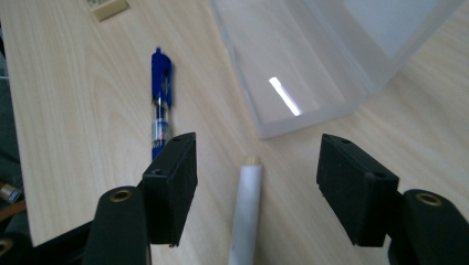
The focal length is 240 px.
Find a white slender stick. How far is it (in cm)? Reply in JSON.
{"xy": [246, 209], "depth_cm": 13.1}
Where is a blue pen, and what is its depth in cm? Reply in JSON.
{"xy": [160, 98], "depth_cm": 17.3}
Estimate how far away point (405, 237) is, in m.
0.062
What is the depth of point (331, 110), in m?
0.155
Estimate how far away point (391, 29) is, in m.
0.131
